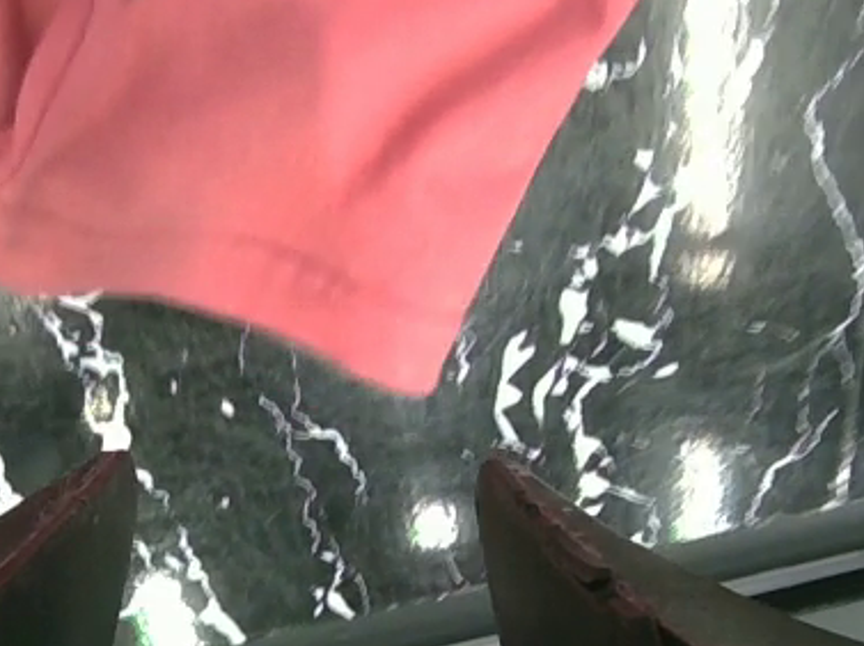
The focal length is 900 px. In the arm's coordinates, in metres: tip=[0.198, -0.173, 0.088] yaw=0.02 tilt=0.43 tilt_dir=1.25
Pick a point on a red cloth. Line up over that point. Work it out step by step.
Red cloth: pixel (234, 62)
Where the gripper would land: (262, 311)
Gap right in the picture ≈ -0.005 m
Gap up in the picture ≈ 0.057 m
Picture right, in the arm's axes = (cos(yaw), sin(yaw)) = (cos(0.02), sin(0.02)) = (1.000, 0.020)
Picture up, in the arm's axes = (-sin(yaw), cos(yaw)) = (-0.020, 1.000)
Move = gap right × picture right + gap up × picture up = -0.005 × (1.000, 0.020) + 0.057 × (-0.020, 1.000) = (-0.006, 0.057) m
Goal = tip + move = (0.198, -0.173) + (-0.006, 0.057) = (0.192, -0.116) m
Length of the move = √((-0.006)² + 0.057²) = 0.057 m
Already lined up (within 0.02 m)? 0.057 ≥ 0.02, so no
